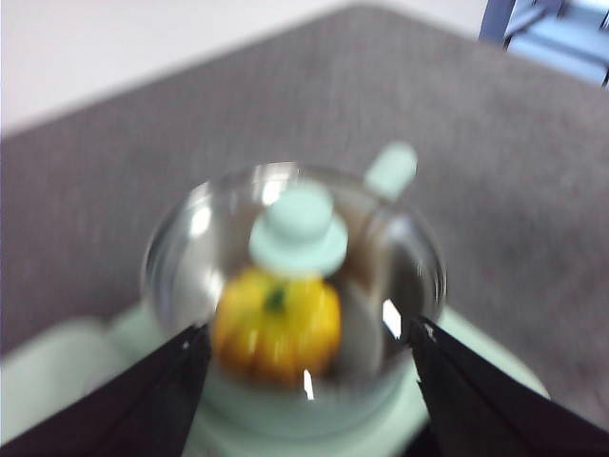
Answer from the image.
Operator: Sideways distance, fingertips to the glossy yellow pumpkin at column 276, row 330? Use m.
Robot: Left 0.020 meters
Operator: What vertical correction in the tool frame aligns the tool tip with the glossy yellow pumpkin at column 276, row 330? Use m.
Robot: Down 0.063 meters
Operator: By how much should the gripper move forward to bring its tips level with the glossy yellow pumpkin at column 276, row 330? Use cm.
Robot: Around 9.6 centimeters
